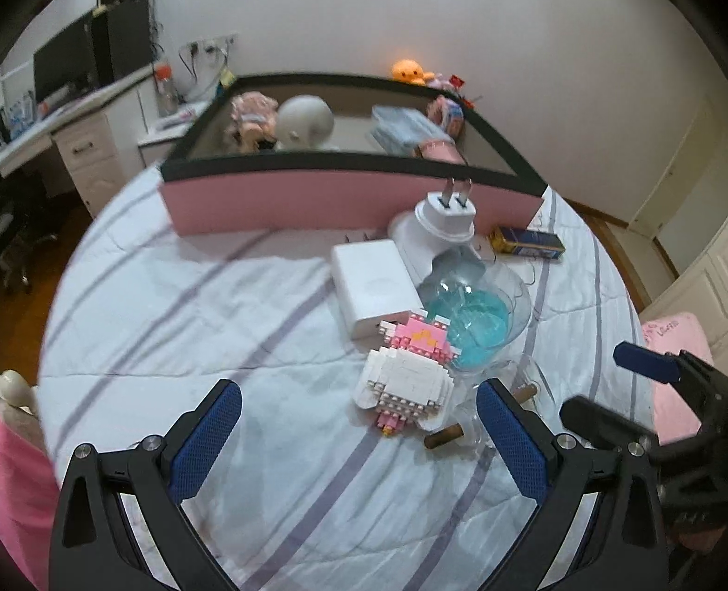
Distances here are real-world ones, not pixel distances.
The estimated distance from the spot at pixel (196,275) to the spot at pixel (358,224) is 4.5 in.
The distance between the lens and the spot at pixel (160,299) is 5.6 in.
The spot at pixel (358,224) lies at roughly 7.8 in from the camera.
The z-distance from the camera to the spot at pixel (378,215) is 7.6 in.
The distance from the spot at pixel (306,338) to the spot at pixel (321,316) is 0.6 in.
The spot at pixel (196,275) sits 6.2 in from the camera.
